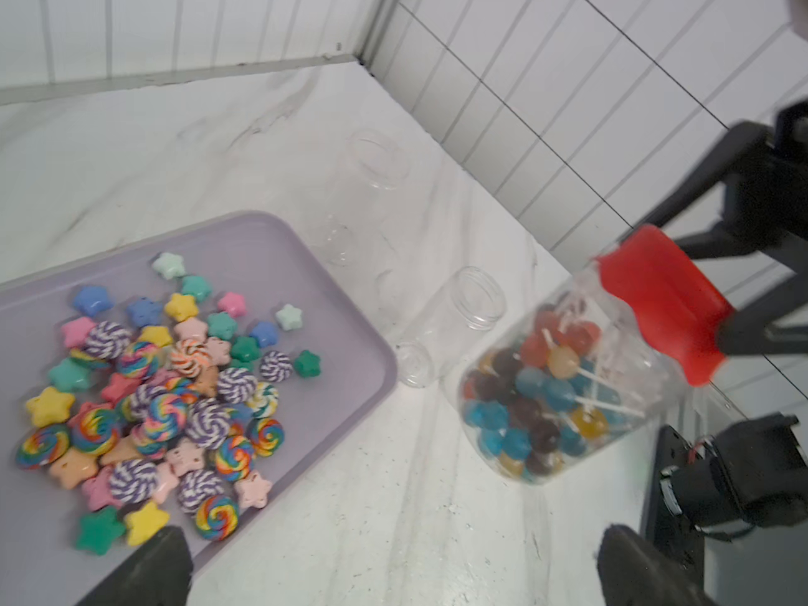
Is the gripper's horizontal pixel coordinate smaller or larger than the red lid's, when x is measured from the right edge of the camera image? larger
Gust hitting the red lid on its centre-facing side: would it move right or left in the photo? right
